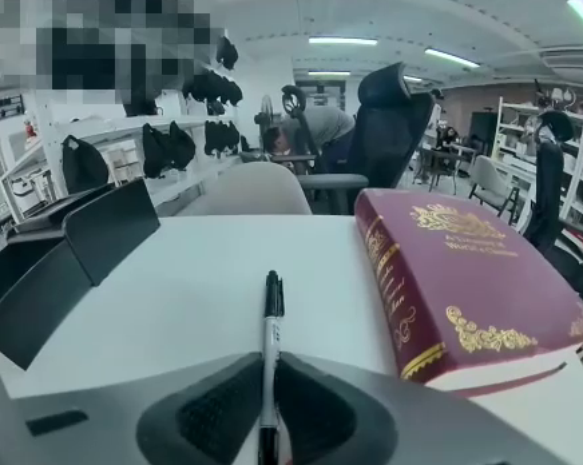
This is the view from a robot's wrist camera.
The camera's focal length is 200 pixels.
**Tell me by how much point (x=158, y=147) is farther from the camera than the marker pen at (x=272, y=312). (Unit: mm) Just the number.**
651

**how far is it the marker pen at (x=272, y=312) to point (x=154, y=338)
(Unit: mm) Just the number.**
89

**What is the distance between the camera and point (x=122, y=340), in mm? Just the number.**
108

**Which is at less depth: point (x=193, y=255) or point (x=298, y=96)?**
point (x=193, y=255)

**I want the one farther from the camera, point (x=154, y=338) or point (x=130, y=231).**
point (x=130, y=231)

